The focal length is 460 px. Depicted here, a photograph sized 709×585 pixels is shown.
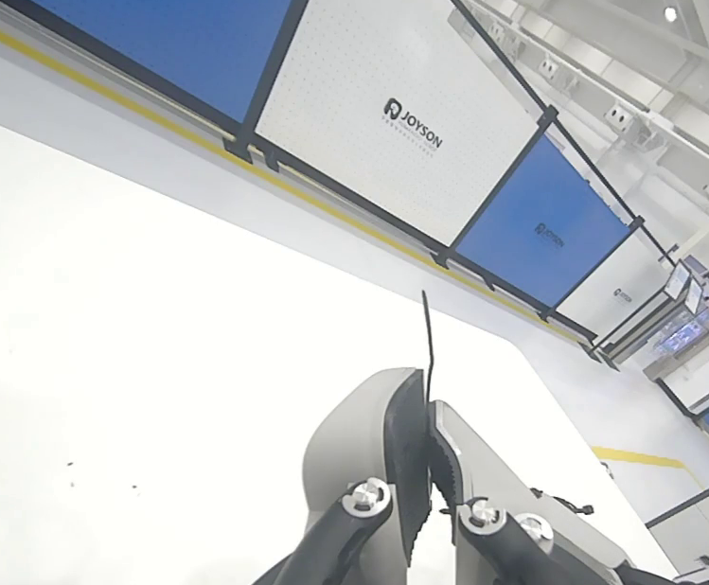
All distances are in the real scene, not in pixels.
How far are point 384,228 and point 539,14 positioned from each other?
4.315m

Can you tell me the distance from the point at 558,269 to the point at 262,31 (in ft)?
7.153

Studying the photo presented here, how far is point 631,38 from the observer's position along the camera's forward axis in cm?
494.2

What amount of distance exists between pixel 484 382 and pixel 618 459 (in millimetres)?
2165

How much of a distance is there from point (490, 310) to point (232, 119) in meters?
1.685

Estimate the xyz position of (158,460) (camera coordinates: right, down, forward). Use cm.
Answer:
(-10.6, 9.2, 23.6)

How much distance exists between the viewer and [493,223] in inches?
106.16

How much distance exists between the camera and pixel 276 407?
31.1 cm

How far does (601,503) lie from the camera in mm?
452

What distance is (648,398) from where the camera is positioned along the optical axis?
321.5 cm

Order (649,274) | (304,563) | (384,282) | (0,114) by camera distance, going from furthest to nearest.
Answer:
(649,274) → (384,282) → (0,114) → (304,563)

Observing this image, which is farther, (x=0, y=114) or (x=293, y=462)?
(x=0, y=114)

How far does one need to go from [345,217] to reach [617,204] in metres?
1.781

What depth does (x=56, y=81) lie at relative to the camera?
1.856 metres

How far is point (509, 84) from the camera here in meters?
2.362

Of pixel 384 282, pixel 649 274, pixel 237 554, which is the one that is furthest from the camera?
pixel 649 274

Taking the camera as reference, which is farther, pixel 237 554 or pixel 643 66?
pixel 643 66

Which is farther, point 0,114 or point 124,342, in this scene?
point 0,114

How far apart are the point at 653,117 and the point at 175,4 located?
4708mm

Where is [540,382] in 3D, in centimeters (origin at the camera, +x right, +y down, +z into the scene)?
(30.4, 14.2, 64.7)

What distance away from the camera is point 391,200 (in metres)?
2.526

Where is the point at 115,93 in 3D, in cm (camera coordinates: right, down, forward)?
(-88.5, -71.4, 203.3)

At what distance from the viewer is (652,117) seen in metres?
4.635
